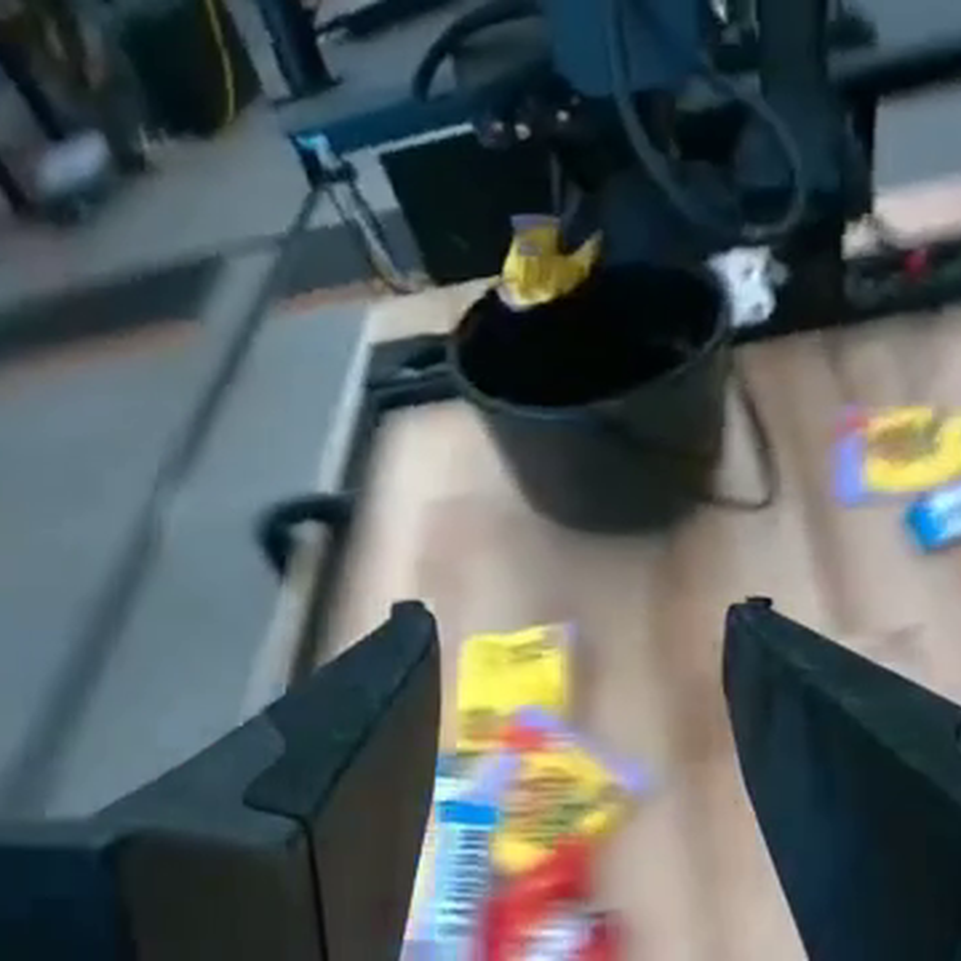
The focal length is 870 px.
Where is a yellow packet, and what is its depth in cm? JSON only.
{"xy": [513, 666], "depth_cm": 51.8}
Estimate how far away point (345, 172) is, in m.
1.034
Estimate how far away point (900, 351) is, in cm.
62.8
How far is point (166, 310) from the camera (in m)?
2.976
